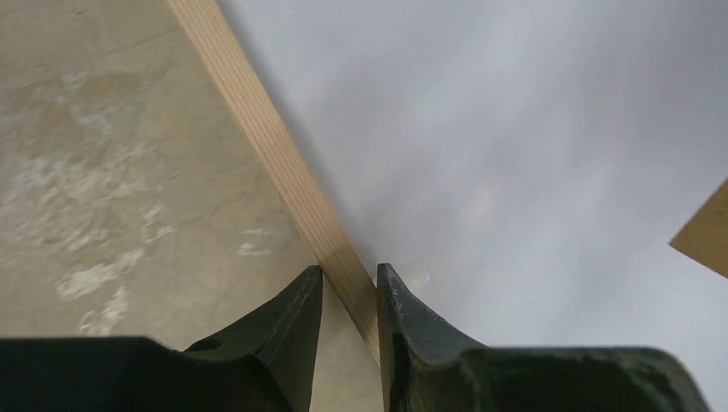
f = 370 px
### What's the camera's distance to point x=297, y=321 in cm? Digits only.
9.0

### Can you tell how far point x=1, y=209 is from the camera in cm? Digits only.
13.3

### Does the camera see point x=298, y=33 at a greater distance than point x=606, y=209? Return a boolean.
false

### Point x=280, y=307 is how far from the camera in cm? Digits only.
9.7

### the depth at point x=619, y=185 in cm? Digits only.
18.6

### Point x=623, y=277 closer than 30 centimeters to the lens? Return a boolean.
true

